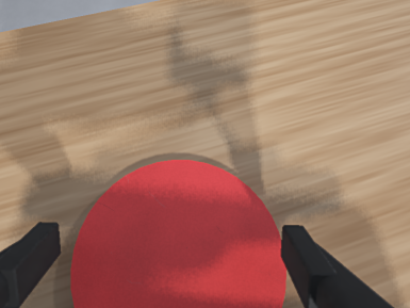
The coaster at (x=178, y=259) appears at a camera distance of 143 mm.
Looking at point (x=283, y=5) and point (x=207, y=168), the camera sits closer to point (x=207, y=168).
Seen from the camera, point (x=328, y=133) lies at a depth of 176 mm.
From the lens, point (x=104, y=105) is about 171 mm away.
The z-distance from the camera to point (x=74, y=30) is 188 mm.
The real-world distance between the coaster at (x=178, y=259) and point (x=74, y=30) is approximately 146 mm.
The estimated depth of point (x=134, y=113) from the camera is 171 mm.
